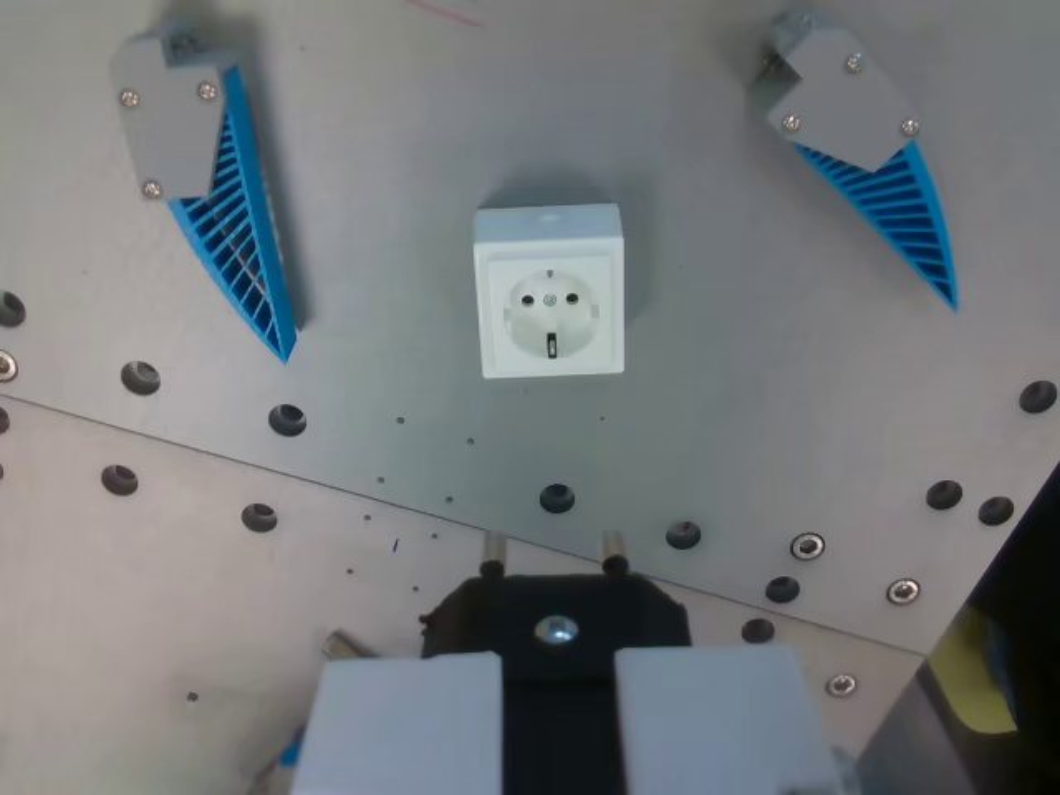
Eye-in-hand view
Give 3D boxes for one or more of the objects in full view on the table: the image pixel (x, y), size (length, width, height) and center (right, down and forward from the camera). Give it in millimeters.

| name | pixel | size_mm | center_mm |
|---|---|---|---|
| white power socket | [550, 280] | [62, 60, 49] | [9, -48, 434] |

